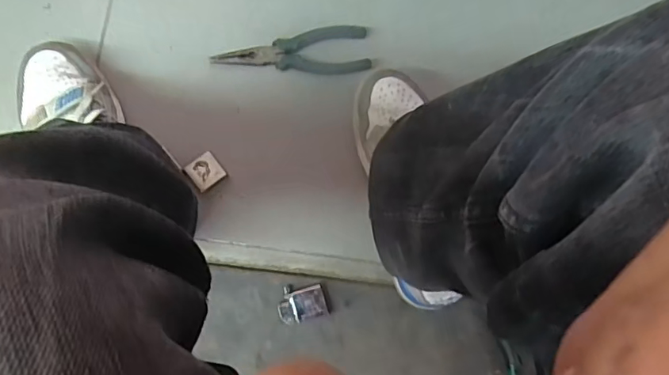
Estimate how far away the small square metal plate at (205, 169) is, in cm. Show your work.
Edge pixels: (192, 181), (218, 161)
Physical size parallel to the image plane ≈ 3.8 cm
Apparent size = √((218 − 192)² + (181 − 161)²) = 33 px
Focal length ≈ 520 px
Distance from the camera = focal length × physical size ÷ apparent size = 520 × 3.8 ÷ 33 = 59.9 cm
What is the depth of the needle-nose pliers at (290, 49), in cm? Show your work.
Edge pixels: (210, 58), (371, 67)
Physical size parallel to the image plane ≈ 20.1 cm
Apparent size = √((371 − 210)² + (67 − 58)²) = 161 px
Distance from the camera = focal length × physical size ÷ apparent size = 520 × 20.1 ÷ 161 = 64.9 cm
